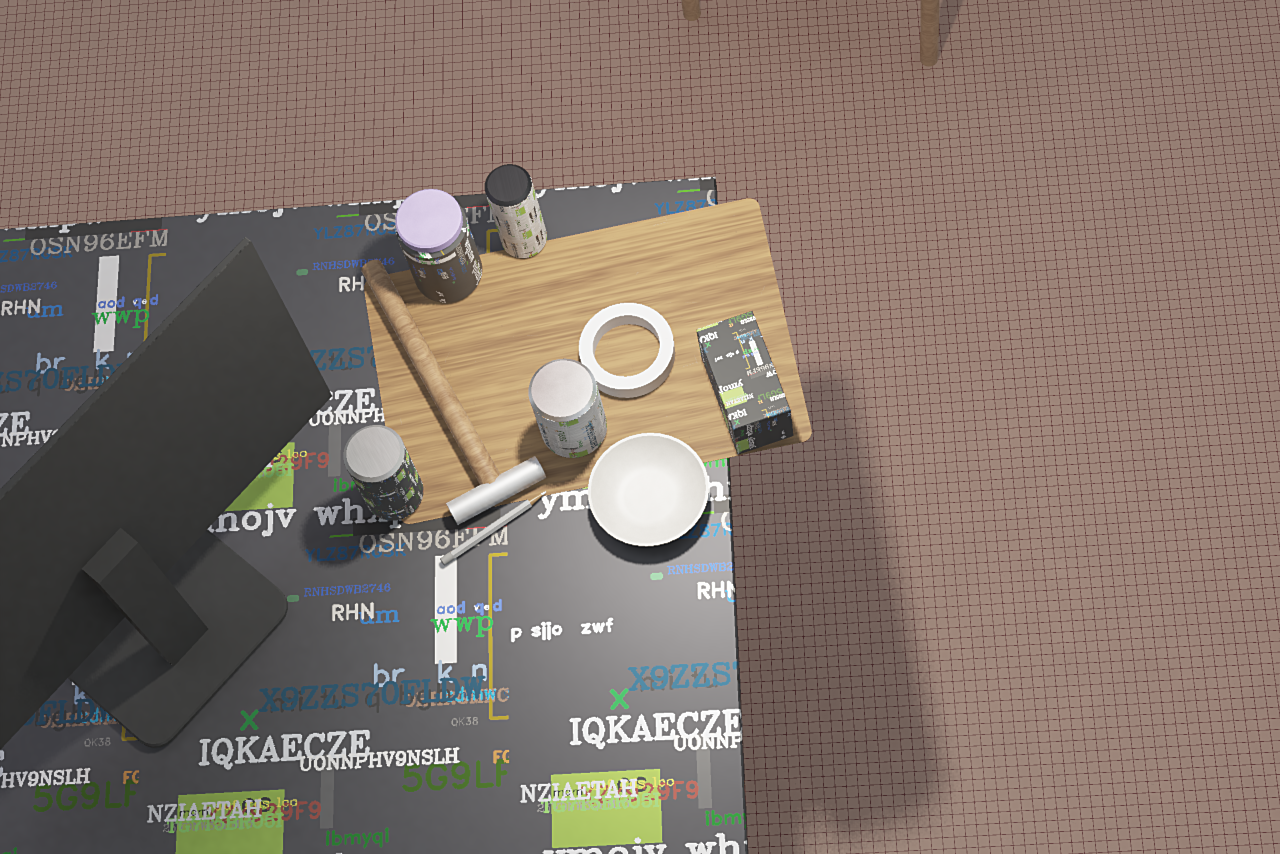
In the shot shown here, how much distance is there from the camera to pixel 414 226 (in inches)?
106.21

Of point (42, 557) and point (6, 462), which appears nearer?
point (42, 557)

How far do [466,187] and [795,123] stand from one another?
20.24 inches

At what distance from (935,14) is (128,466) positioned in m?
1.712

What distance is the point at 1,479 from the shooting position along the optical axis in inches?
109.47

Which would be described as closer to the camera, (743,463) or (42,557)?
(42,557)

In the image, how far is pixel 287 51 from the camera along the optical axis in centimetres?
391.3

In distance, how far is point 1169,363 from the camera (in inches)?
139.98

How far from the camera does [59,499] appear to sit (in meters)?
2.311

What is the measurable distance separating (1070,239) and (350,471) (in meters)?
1.441

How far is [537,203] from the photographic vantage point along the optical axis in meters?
2.754

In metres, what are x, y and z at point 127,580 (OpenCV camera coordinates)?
(-0.512, 0.153, 2.457)

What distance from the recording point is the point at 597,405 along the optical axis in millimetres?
2649

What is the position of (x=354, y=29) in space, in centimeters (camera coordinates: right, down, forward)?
(-45.4, -63.2, 391.7)

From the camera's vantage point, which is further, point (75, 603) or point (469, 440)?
point (469, 440)

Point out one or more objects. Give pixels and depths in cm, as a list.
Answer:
- monitor [149,509]: 246.4 cm

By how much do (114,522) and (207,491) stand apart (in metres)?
0.140

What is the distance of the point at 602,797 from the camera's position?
8.425 ft
